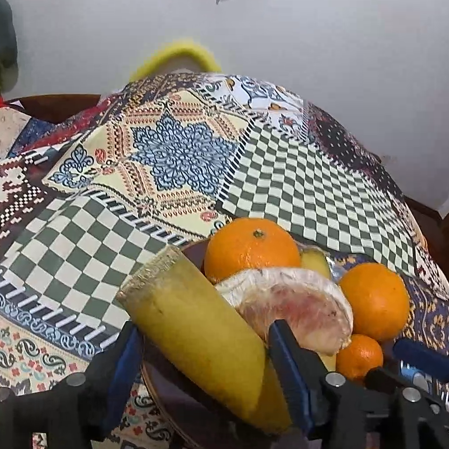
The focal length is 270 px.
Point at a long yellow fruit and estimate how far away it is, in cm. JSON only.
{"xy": [171, 302], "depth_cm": 9.8}
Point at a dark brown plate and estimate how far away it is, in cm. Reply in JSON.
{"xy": [206, 424], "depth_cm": 12.0}
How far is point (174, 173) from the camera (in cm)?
27.9
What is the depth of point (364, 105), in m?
1.11
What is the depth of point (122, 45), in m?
0.91
